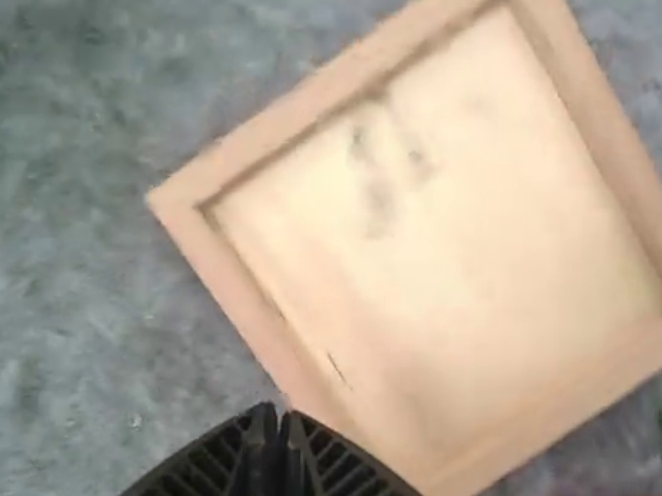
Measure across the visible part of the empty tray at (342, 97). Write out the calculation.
Actual span ≈ 12.9 cm
Opposite edges: (329, 62), (583, 421)
Apparent span = √((583 − 329)² + (421 − 62)²) = 440 px
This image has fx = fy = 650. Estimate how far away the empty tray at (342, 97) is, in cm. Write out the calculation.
Depth = focal length × actual span / apparent span = 650 × 12.9 / 440 = 19.1 cm
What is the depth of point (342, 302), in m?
0.193
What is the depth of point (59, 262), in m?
0.186
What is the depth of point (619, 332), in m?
0.201
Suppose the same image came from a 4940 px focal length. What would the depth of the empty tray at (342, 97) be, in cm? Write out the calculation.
Depth = focal length × actual span / apparent span = 4940 × 12.9 / 440 = 144.8 cm
